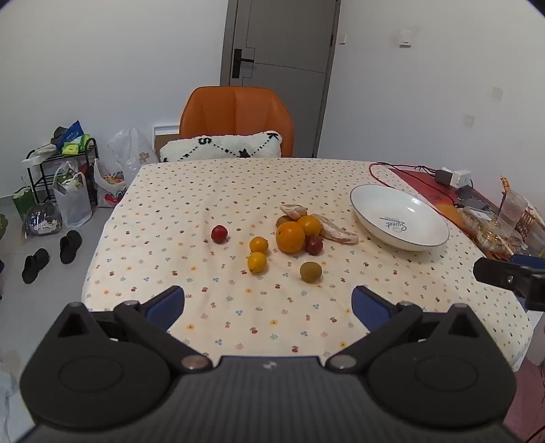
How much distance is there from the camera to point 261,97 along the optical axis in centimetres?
98.4

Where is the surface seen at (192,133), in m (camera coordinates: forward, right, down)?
(0.877, -0.290, -0.353)

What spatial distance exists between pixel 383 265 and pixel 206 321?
0.257 meters

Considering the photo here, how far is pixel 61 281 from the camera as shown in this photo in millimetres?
1055

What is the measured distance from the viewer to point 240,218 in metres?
0.412

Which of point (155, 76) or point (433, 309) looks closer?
point (433, 309)

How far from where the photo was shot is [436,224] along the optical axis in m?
0.420

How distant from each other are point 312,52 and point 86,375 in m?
2.184

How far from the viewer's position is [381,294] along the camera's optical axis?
0.302m

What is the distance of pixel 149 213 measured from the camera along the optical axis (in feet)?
1.296

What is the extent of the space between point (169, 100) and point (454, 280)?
6.377 ft

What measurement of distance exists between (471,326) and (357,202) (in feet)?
1.335

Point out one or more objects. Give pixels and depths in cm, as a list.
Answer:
- tablecloth (238, 307): 26.9 cm

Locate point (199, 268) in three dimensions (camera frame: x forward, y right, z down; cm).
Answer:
(31.2, -8.9, 5.2)

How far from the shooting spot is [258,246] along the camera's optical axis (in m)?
0.336

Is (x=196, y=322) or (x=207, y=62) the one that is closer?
(x=196, y=322)

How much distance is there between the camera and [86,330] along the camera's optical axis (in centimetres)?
6.4

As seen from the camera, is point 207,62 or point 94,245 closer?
point 94,245
